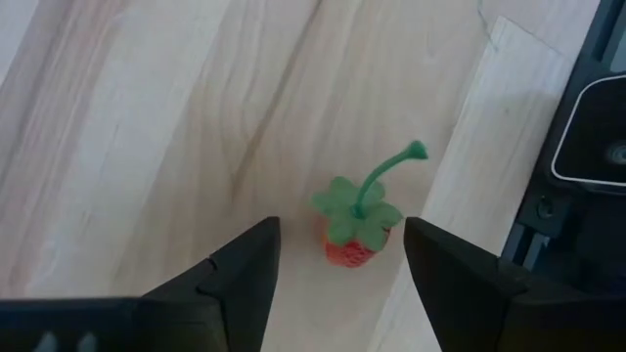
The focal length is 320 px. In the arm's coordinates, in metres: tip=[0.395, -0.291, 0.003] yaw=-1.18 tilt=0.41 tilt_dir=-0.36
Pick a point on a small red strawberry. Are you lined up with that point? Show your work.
Small red strawberry: pixel (351, 250)
Where the gripper would land: (344, 234)
Gap right in the picture ≈ -0.002 m
Gap up in the picture ≈ -0.004 m
Picture right, in the arm's axes = (cos(yaw), sin(yaw)) = (cos(-1.18), sin(-1.18)) = (0.381, -0.925)
Picture up, in the arm's axes = (-sin(yaw), cos(yaw)) = (0.925, 0.381)
Move = gap right × picture right + gap up × picture up = -0.002 × (0.381, -0.925) + (-0.004) × (0.925, 0.381) = (-0.004, 0.000) m
Goal = tip + move = (0.395, -0.291) + (-0.004, 0.000) = (0.391, -0.291) m
Distance to move = √((-0.004)² + 0.000²) = 0.004 m
Lined up (within 0.02 m)? 0.004 < 0.02, so yes
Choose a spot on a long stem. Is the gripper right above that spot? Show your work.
Long stem: pixel (382, 166)
Where the gripper would land: (344, 234)
Gap right in the picture ≈ 0.016 m
Gap up in the picture ≈ 0.023 m
Picture right, in the arm's axes = (cos(yaw), sin(yaw)) = (cos(-1.18), sin(-1.18)) = (0.381, -0.925)
Picture up, in the arm's axes = (-sin(yaw), cos(yaw)) = (0.925, 0.381)
Move = gap right × picture right + gap up × picture up = 0.016 × (0.381, -0.925) + 0.023 × (0.925, 0.381) = (0.027, -0.006) m
Goal = tip + move = (0.395, -0.291) + (0.027, -0.006) = (0.422, -0.297) m
Distance to move = √(0.027² + (-0.006)²) = 0.028 m
Lined up (within 0.02 m)? 0.028 ≥ 0.02, so no
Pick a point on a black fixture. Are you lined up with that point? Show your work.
Black fixture: pixel (587, 128)
Where the gripper would land: (344, 234)
Gap right in the picture ≈ 0.092 m
Gap up in the picture ≈ 0.038 m
Picture right, in the arm's axes = (cos(yaw), sin(yaw)) = (cos(-1.18), sin(-1.18)) = (0.381, -0.925)
Picture up, in the arm's axes = (-sin(yaw), cos(yaw)) = (0.925, 0.381)
Move = gap right × picture right + gap up × picture up = 0.092 × (0.381, -0.925) + 0.038 × (0.925, 0.381) = (0.070, -0.071) m
Goal = tip + move = (0.395, -0.291) + (0.070, -0.071) = (0.465, -0.362) m
Distance to move = √(0.070² + (-0.071)²) = 0.100 m
Lined up (within 0.02 m)? 0.100 ≥ 0.02, so no
